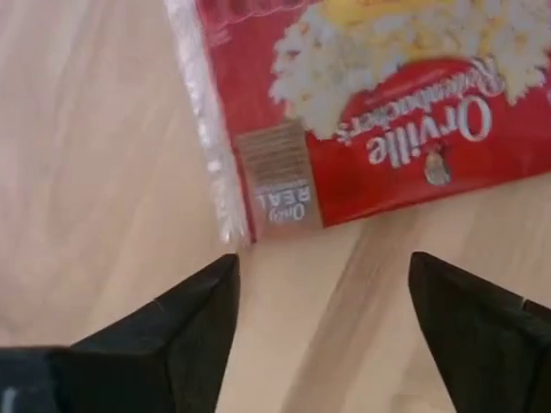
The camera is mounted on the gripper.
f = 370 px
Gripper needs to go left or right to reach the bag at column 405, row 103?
Right.
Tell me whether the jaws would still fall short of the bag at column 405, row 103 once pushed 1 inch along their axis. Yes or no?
Yes
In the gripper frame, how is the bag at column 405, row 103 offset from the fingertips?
3.5 cm right / 4.5 cm up / 5.9 cm forward.
